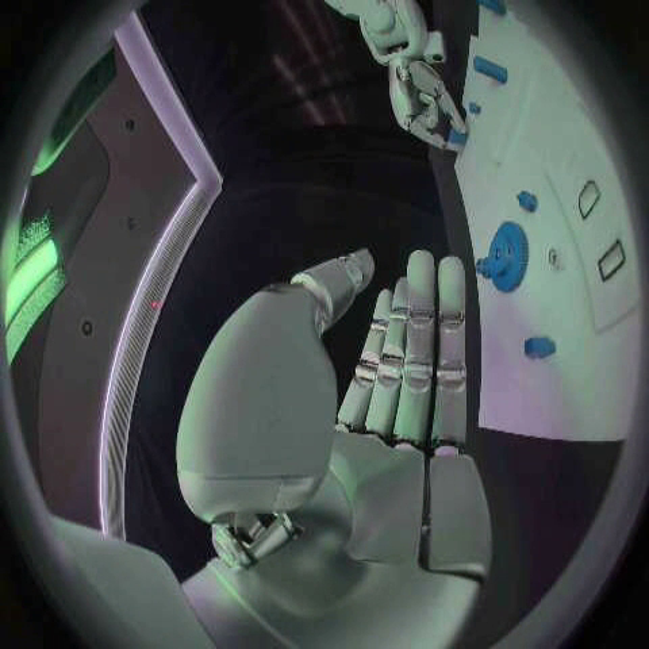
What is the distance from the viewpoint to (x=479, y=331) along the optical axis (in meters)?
0.21

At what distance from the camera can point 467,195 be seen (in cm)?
23.9

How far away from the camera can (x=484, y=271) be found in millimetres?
178

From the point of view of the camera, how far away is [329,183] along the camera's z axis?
0.91m

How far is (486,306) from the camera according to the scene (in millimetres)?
191

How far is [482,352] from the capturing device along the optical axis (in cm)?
19.2
